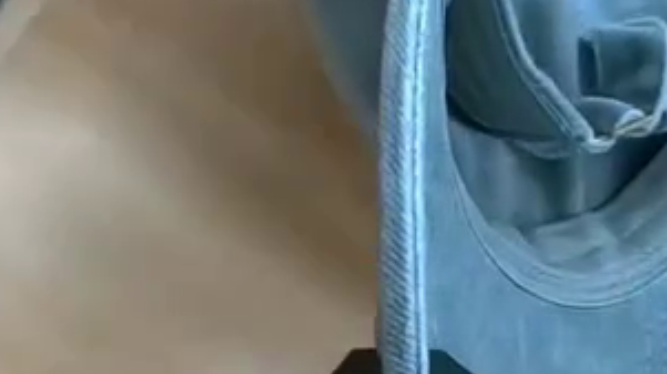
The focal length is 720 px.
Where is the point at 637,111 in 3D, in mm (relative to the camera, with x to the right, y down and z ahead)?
(87, -21, 209)

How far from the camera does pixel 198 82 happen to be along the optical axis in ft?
0.716

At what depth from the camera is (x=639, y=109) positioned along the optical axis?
0.211 meters

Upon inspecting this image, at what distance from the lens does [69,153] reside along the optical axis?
0.211 metres

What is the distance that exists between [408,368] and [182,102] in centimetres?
14.5

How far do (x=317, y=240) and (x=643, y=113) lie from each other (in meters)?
0.103

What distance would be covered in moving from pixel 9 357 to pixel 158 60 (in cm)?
9.8

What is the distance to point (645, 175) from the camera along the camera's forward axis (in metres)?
0.221

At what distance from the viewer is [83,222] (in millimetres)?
212

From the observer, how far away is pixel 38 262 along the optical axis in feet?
0.687

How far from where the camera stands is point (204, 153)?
0.219m

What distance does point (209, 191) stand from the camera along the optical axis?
21.9 cm

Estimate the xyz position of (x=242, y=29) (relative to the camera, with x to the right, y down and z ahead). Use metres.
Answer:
(-0.027, -0.047, 0.221)

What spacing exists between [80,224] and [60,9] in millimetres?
62
